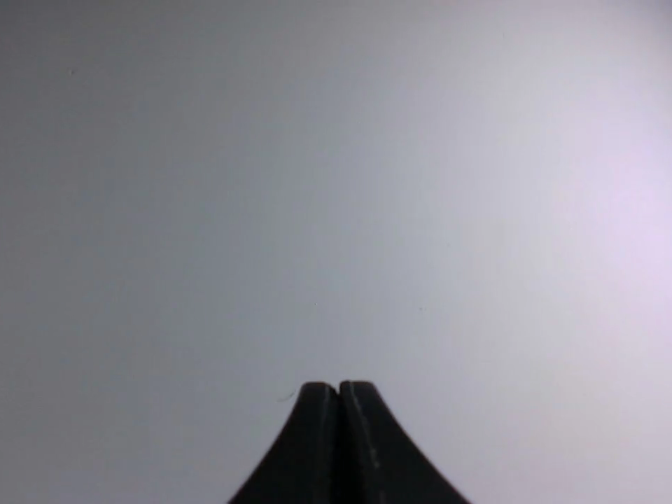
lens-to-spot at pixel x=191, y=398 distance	35.7 cm
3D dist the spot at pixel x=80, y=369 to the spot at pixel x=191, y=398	6.3 cm
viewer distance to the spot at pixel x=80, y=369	34.6 cm
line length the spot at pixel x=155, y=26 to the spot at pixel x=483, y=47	21.9 cm
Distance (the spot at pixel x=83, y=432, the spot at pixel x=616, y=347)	33.7 cm
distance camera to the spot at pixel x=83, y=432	34.0 cm
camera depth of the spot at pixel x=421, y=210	41.3 cm
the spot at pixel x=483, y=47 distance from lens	44.6 cm
